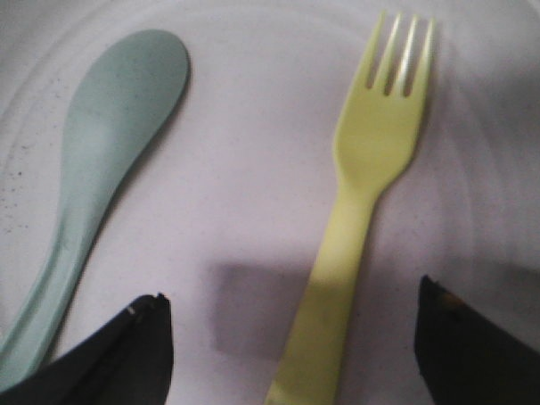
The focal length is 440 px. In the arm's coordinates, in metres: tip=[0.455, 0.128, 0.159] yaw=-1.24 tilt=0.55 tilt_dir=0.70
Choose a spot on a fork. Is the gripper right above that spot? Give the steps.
Fork: at (380, 116)
Spot straight below the gripper: (307, 316)
Offset right in the picture ≈ 0.026 m
Offset up in the picture ≈ 0.062 m
Picture right, in the arm's axes = (cos(yaw), sin(yaw)) = (cos(-1.24), sin(-1.24)) = (0.325, -0.946)
Picture up, in the arm's axes = (-sin(yaw), cos(yaw)) = (0.946, 0.325)
Move = offset right · picture right + offset up · picture up = 0.026 · (0.325, -0.946) + 0.062 · (0.946, 0.325) = (0.067, -0.004) m
Goal = tip + move = (0.455, 0.128) + (0.067, -0.004) = (0.522, 0.124) m
Length of the move = √(0.067² + (-0.004)²) = 0.067 m
Lined up (within 0.02 m)? 0.067 ≥ 0.02, so no
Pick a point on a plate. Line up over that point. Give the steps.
Plate: at (215, 225)
Spot straight below the gripper: (307, 316)
Offset right in the picture ≈ -0.034 m
Offset up in the picture ≈ 0.031 m
Picture right, in the arm's axes = (cos(yaw), sin(yaw)) = (cos(-1.24), sin(-1.24)) = (0.325, -0.946)
Picture up, in the arm's axes = (-sin(yaw), cos(yaw)) = (0.946, 0.325)
Move = offset right · picture right + offset up · picture up = -0.034 · (0.325, -0.946) + 0.031 · (0.946, 0.325) = (0.018, 0.042) m
Goal = tip + move = (0.455, 0.128) + (0.018, 0.042) = (0.473, 0.170) m
Length of the move = √(0.018² + 0.042²) = 0.046 m
Lined up to begin with (within 0.02 m)? 0.046 ≥ 0.02, so no
